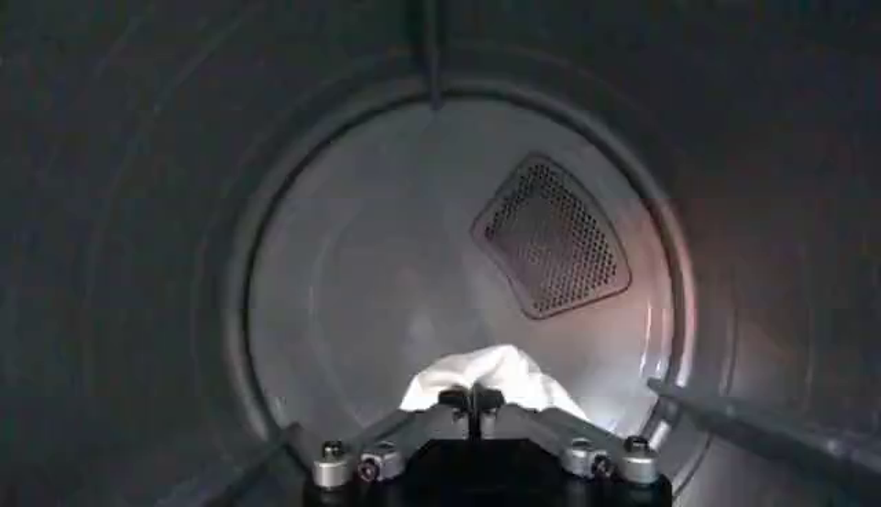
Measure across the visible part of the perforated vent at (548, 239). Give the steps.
Physical span ≈ 21.5 cm
Edges: (508, 180), (590, 301)
Apparent span = √((590 - 508)² + (301 - 180)²) = 146 px
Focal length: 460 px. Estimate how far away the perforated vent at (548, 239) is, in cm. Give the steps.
Distance = focal length × physical span / apparent span = 460 × 21.5 / 146 = 67.7 cm
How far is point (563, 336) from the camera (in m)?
0.67
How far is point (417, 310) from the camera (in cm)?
70.0
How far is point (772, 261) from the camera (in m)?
0.49
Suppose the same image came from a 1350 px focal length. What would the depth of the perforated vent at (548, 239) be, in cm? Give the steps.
Distance = focal length × physical span / apparent span = 1350 × 21.5 / 146 = 198.8 cm
